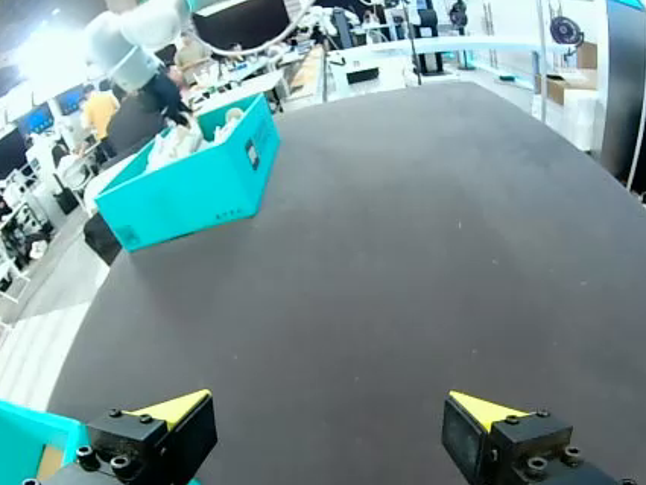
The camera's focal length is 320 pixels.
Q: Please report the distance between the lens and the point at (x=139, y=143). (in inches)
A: The depth is 58.5 inches.
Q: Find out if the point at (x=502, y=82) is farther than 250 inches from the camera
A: No
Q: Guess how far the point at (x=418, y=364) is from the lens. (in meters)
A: I'd say 0.262 meters.
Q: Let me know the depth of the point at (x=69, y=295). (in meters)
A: I'd say 2.168 meters.
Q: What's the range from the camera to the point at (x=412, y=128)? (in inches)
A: Looks like 26.4 inches.
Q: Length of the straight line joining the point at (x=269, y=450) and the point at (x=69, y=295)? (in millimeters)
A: Best guess: 2947 millimeters.
